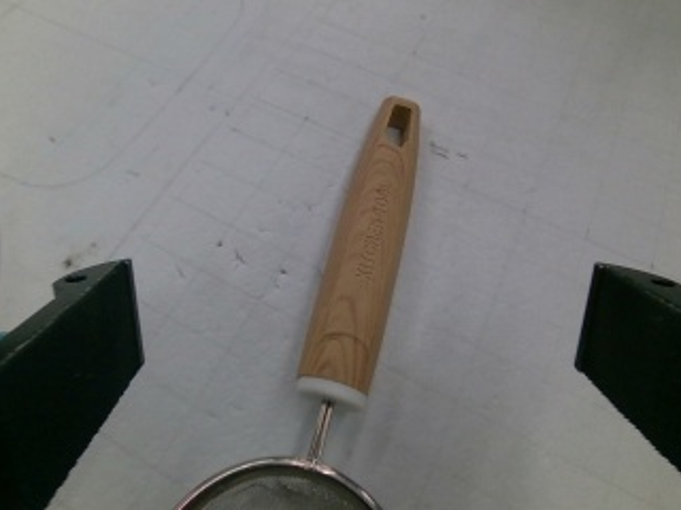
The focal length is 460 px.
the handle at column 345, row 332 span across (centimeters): 2.2
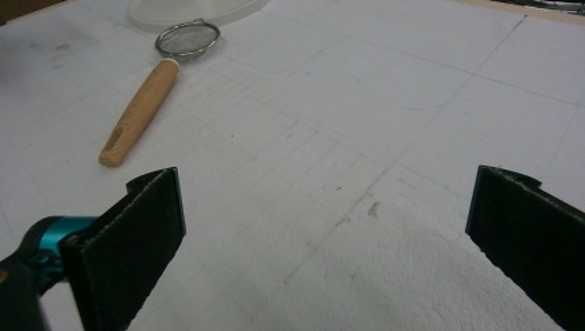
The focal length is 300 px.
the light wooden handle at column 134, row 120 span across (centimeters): 1.9
